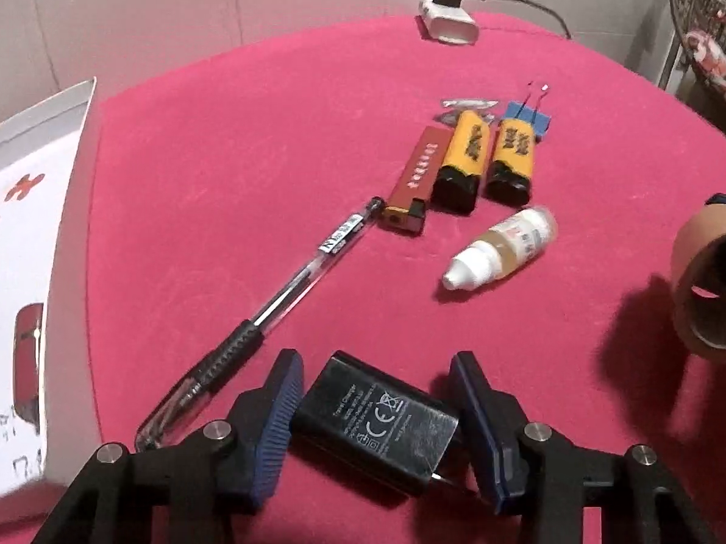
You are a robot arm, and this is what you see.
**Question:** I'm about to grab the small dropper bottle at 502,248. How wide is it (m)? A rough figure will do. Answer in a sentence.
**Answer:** The width across the small dropper bottle at 502,248 works out to 0.02 metres.

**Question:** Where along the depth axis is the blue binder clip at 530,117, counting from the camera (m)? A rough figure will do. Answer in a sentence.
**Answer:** The blue binder clip at 530,117 appears at a camera distance of 0.23 metres.

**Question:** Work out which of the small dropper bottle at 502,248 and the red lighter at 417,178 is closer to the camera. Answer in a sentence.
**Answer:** Weighing the small dropper bottle at 502,248 against the red lighter at 417,178 for camera distance, the nearer is the small dropper bottle.

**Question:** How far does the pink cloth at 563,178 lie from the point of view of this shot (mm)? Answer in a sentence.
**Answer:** The depth of the pink cloth at 563,178 is 202 millimetres.

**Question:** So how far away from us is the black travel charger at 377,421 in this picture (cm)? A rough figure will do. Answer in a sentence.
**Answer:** The distance from the camera to the black travel charger at 377,421 is 10 centimetres.

